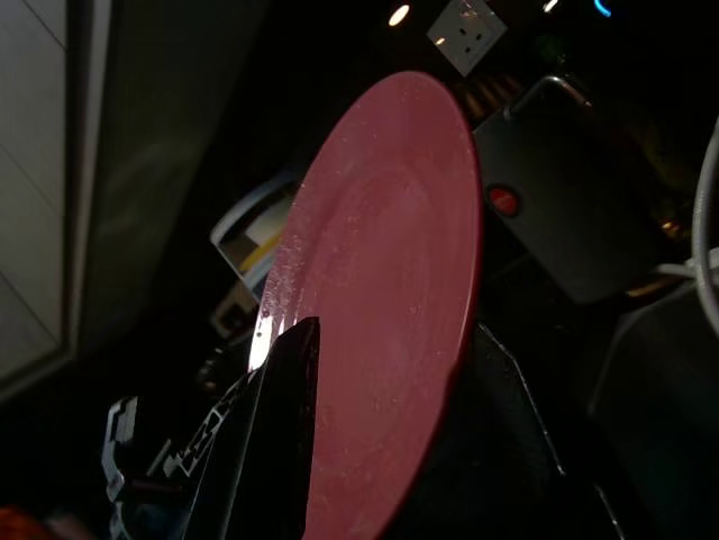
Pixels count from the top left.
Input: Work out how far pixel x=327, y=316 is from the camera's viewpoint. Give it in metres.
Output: It's about 0.223 m away.
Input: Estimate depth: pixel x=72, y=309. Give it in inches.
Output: 43.7 in.
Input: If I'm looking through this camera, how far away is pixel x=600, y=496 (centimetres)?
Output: Roughly 6.1 cm.
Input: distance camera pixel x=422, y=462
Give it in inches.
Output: Approximately 3.7 in.
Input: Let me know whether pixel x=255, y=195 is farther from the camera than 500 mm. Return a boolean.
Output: true
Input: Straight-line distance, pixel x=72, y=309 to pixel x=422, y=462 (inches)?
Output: About 49.3 in apart.
